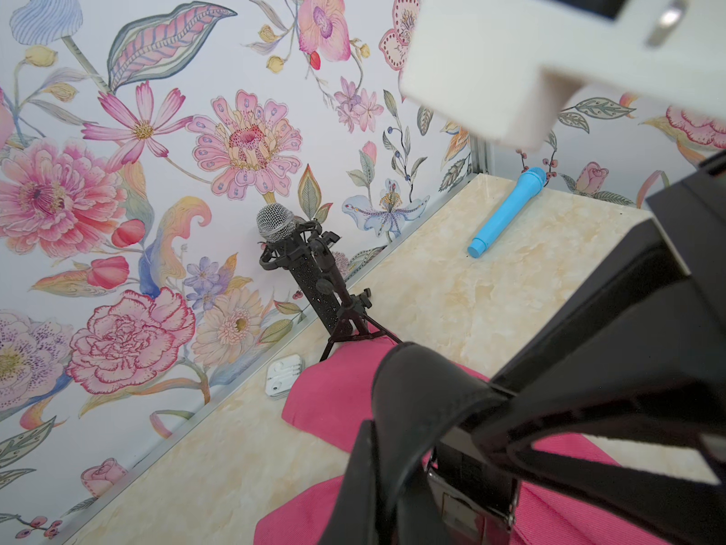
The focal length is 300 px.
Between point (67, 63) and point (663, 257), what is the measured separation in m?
0.491

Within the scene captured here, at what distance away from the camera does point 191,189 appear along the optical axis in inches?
16.74

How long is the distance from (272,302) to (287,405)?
0.178 metres

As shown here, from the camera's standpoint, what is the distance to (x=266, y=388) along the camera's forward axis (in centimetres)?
49.0

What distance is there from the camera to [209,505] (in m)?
0.416

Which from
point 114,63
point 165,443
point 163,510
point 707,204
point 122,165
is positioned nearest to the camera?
point 707,204

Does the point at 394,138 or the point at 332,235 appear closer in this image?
the point at 332,235

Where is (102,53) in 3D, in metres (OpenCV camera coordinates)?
(-0.271, -0.215, 0.337)

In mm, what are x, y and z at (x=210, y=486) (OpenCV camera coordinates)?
(-202, 268, 432)

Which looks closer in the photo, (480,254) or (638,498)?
(638,498)

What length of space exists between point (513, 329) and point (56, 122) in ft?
1.921

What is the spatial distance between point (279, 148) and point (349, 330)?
0.279 m

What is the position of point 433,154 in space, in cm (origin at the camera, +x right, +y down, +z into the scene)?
(16.0, -24.9, 67.0)

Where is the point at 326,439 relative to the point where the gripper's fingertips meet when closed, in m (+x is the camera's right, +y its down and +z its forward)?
(-0.054, 0.156, 0.315)

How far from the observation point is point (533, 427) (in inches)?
3.32

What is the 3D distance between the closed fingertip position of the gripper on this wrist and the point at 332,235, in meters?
0.302

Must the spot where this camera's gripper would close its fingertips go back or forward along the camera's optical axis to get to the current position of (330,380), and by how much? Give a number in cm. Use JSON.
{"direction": "forward", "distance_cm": 33.0}

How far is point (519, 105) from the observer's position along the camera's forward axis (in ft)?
0.160

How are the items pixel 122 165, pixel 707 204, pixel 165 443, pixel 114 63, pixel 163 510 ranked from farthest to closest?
pixel 165 443, pixel 163 510, pixel 122 165, pixel 114 63, pixel 707 204

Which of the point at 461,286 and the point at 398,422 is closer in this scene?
the point at 398,422

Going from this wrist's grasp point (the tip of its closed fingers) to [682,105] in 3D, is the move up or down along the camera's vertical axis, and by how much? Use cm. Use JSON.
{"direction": "up", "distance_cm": 7.0}

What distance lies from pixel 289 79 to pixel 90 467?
1.972 ft

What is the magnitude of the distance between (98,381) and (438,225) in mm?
600

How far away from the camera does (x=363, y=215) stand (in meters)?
0.609

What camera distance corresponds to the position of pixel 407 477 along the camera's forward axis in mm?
70

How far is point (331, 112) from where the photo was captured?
49.9cm

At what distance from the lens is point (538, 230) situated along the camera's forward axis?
1.772ft
